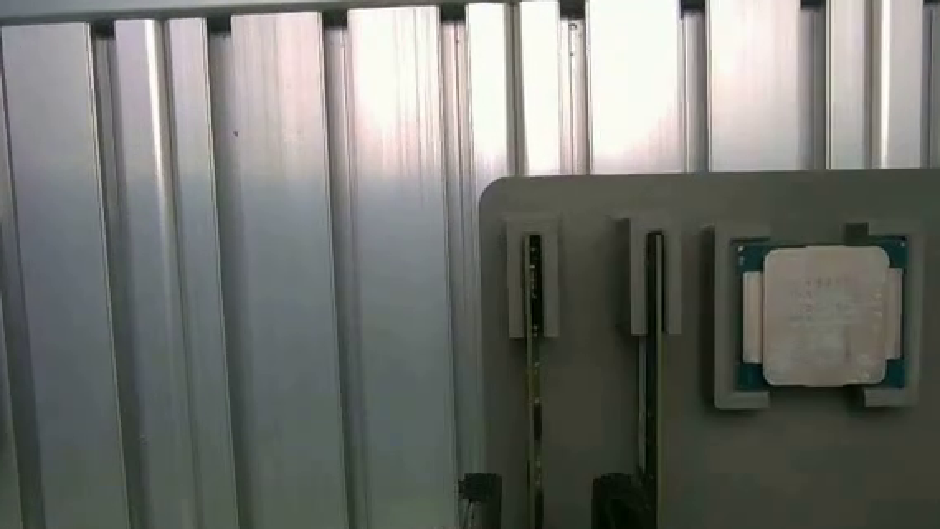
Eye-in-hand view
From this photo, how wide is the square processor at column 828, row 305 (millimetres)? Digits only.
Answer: 39
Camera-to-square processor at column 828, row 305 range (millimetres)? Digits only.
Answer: 197
